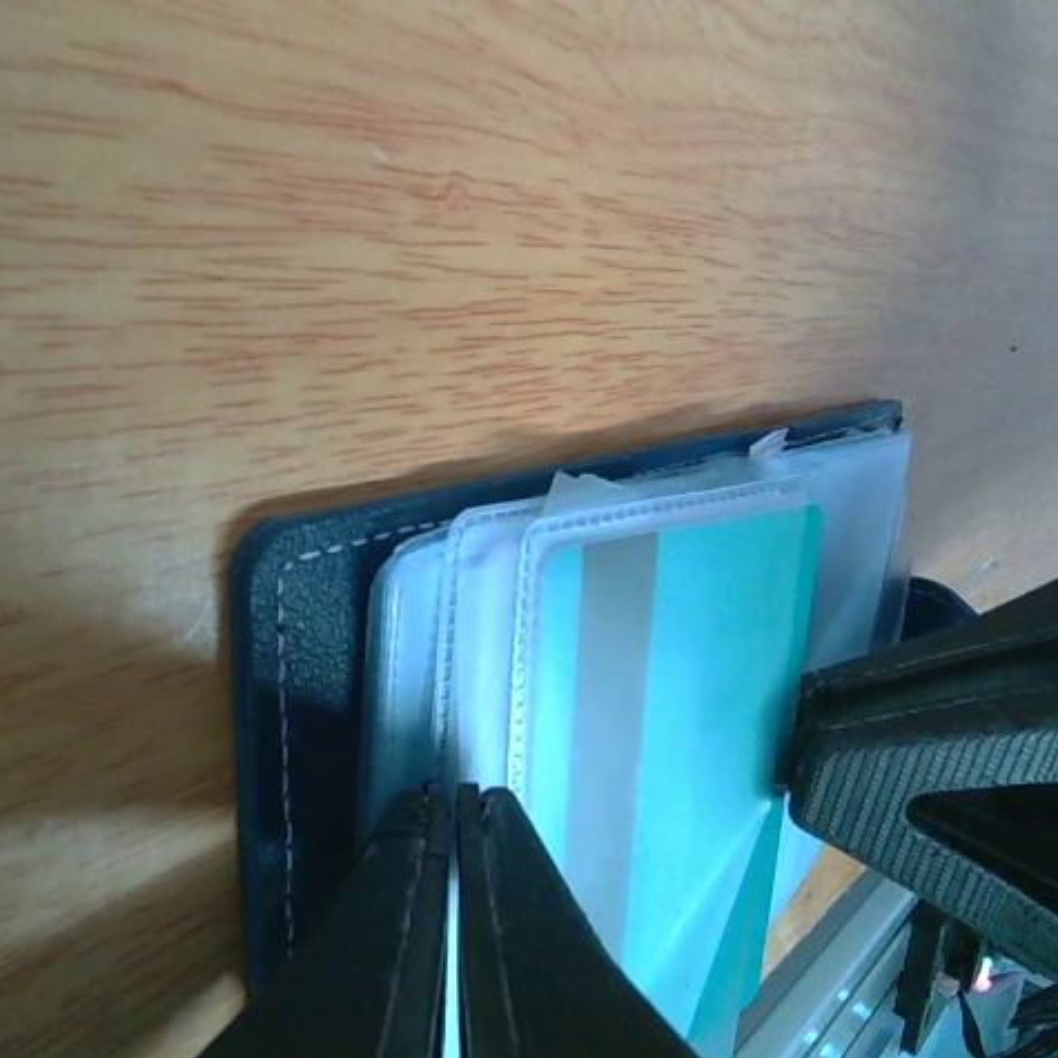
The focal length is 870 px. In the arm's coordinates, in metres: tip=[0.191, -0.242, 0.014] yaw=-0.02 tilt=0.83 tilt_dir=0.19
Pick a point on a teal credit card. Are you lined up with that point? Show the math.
Teal credit card: pixel (669, 633)
Spot straight below the gripper: (453, 836)
Offset right in the picture ≈ 0.036 m
Offset up in the picture ≈ 0.015 m
Picture right, in the arm's axes = (cos(yaw), sin(yaw)) = (cos(-0.02), sin(-0.02)) = (1.000, -0.020)
Picture up, in the arm's axes = (-sin(yaw), cos(yaw)) = (0.020, 1.000)
Move = offset right * picture right + offset up * picture up = 0.036 * (1.000, -0.020) + 0.015 * (0.020, 1.000) = (0.036, 0.014) m
New position = tip + move = (0.191, -0.242) + (0.036, 0.014) = (0.227, -0.228) m
Distance to move = sqrt(0.036^2 + 0.014^2) = 0.039 m
Lined up (within 0.02 m)? 0.039 >= 0.02, so no
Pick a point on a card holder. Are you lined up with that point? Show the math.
Card holder: pixel (304, 569)
Spot straight below the gripper: (453, 836)
Offset right in the picture ≈ -0.014 m
Offset up in the picture ≈ 0.033 m
Picture right, in the arm's axes = (cos(yaw), sin(yaw)) = (cos(-0.02), sin(-0.02)) = (1.000, -0.020)
Picture up, in the arm's axes = (-sin(yaw), cos(yaw)) = (0.020, 1.000)
Move = offset right * picture right + offset up * picture up = -0.014 * (1.000, -0.020) + 0.033 * (0.020, 1.000) = (-0.013, 0.033) m
New position = tip + move = (0.191, -0.242) + (-0.013, 0.033) = (0.178, -0.209) m
Distance to move = sqrt((-0.013)^2 + 0.033^2) = 0.035 m
Lined up (within 0.02 m)? 0.035 >= 0.02, so no
